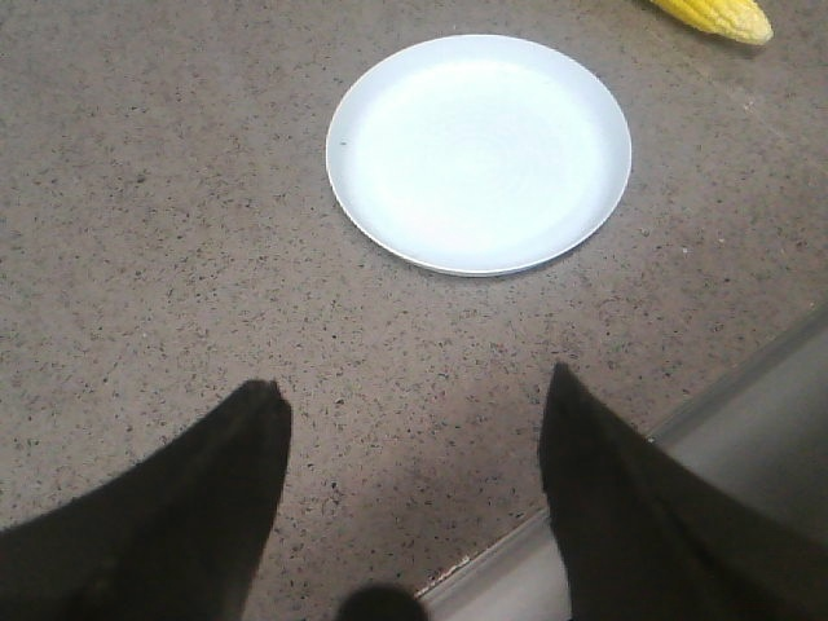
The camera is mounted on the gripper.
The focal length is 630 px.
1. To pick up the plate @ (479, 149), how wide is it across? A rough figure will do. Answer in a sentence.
My estimate is 18 centimetres.
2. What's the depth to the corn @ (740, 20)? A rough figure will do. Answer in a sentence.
Its depth is about 42 centimetres.
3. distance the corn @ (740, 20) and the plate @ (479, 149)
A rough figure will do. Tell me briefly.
Approximately 19 centimetres.
